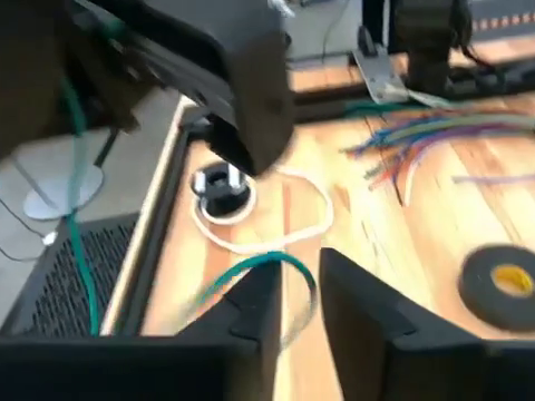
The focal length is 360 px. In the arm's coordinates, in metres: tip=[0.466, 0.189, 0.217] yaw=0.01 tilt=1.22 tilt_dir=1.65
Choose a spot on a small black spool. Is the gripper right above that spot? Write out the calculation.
Small black spool: at (521, 307)
Spot straight below the gripper: below the image
Offset right in the image ≈ 0.152 m
Offset up in the image ≈ 0.089 m
Image right, in the arm's axes = (cos(yaw), sin(yaw)) = (cos(0.01), sin(0.01)) = (1.000, 0.010)
Image up, in the arm's axes = (-sin(yaw), cos(yaw)) = (-0.010, 1.000)
Move = offset right × image right + offset up × image up = 0.152 × (1.000, 0.010) + 0.089 × (-0.010, 1.000) = (0.151, 0.091) m
Goal = tip + move = (0.466, 0.189) + (0.151, 0.091) = (0.617, 0.280) m
Distance to move = √(0.151² + 0.091²) = 0.176 m
Lined up (within 0.02 m)? 0.176 ≥ 0.02, so no
